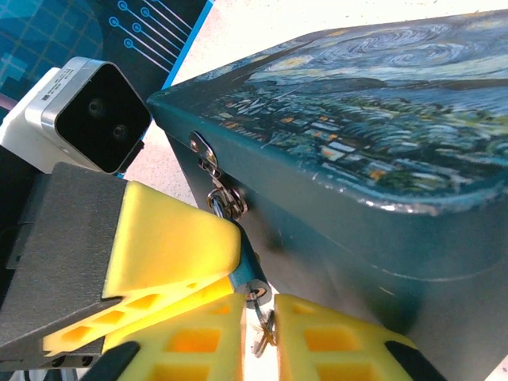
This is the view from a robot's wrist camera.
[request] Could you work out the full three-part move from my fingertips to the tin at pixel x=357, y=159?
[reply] The tin at pixel x=357, y=159 is 1.9 cm to the right, 5.1 cm up and 1.0 cm back.
